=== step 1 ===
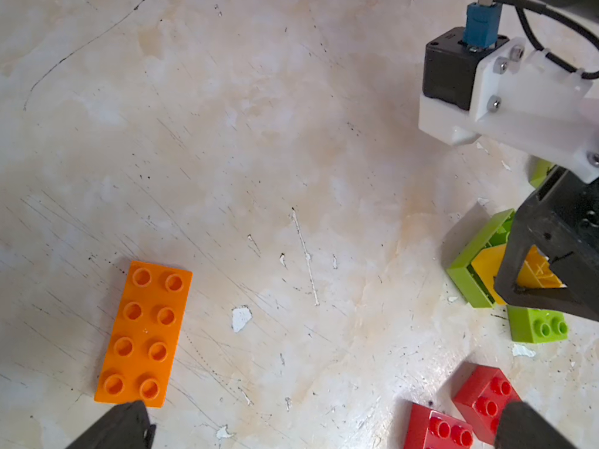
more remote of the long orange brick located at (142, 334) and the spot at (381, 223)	the spot at (381, 223)
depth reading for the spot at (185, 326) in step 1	22.0 centimeters
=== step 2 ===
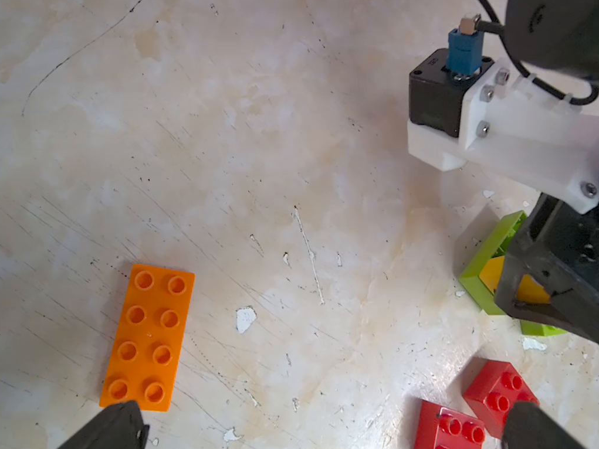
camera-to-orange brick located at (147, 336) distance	20.2 centimeters
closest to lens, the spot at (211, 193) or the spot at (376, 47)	the spot at (211, 193)
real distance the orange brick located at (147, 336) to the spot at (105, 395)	2.9 centimeters
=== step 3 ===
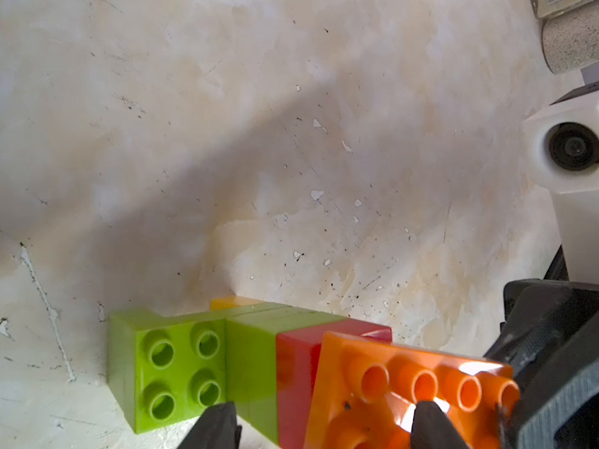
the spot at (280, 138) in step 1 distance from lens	25.7 centimeters
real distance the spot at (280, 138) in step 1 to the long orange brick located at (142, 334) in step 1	13.5 centimeters
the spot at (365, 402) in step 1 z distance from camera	24.1 centimeters
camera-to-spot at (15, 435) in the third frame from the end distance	19.1 centimeters
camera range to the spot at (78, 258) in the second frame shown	21.0 centimeters
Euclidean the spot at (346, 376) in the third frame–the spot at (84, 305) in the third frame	13.3 centimeters
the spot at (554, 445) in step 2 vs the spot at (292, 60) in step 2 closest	the spot at (554, 445) in step 2
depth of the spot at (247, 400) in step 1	22.2 centimeters
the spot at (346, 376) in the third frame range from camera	9.7 centimeters
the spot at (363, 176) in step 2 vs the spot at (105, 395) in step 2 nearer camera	the spot at (105, 395) in step 2
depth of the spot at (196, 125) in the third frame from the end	24.2 centimeters
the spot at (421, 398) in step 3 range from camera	10.2 centimeters
